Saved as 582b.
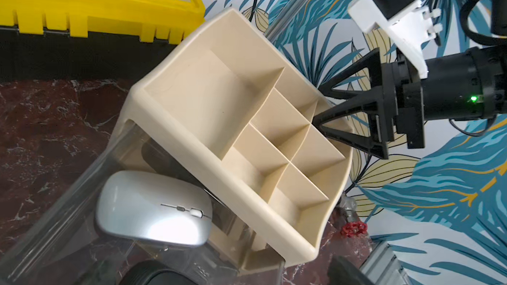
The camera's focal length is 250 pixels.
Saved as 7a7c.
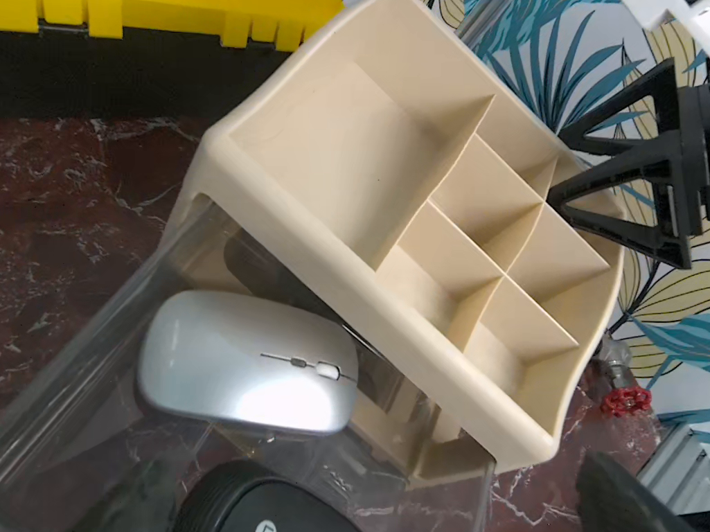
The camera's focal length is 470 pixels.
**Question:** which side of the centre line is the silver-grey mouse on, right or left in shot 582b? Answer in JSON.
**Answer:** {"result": "left"}

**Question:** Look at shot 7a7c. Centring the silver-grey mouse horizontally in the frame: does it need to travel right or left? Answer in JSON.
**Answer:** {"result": "right"}

